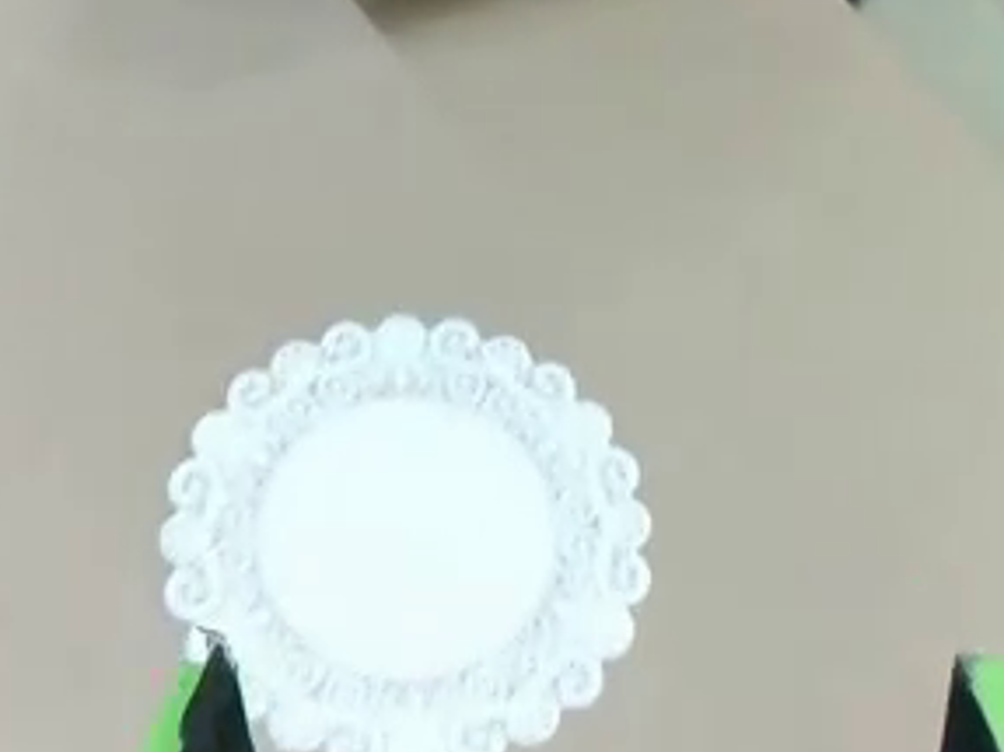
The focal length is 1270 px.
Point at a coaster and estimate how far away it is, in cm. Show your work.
Pixel: (404, 547)
Edges: (162, 549), (638, 549)
Apparent span = 638 - 162 = 476 px
Real span ≈ 9.7 cm
Distance from the camera = focal length × real span / apparent span = 1270 × 9.7 / 476 = 25.9 cm
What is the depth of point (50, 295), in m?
0.268
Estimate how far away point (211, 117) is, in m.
0.295
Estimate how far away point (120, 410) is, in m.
0.257
